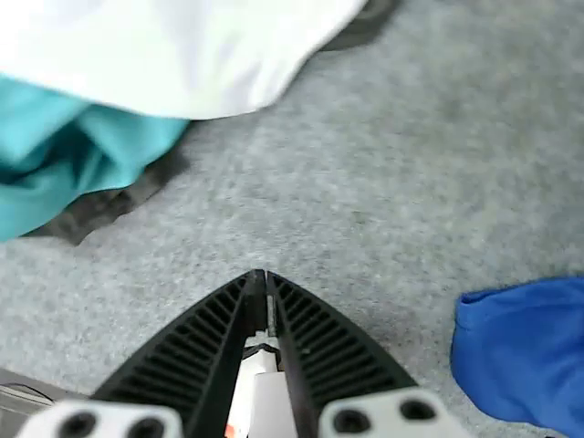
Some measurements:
Estimate how far from the lens point x=311, y=97 is.
192 mm
Point x=571, y=228: how much farther than point x=557, y=43?
40 mm
distance camera point x=66, y=116
147 mm
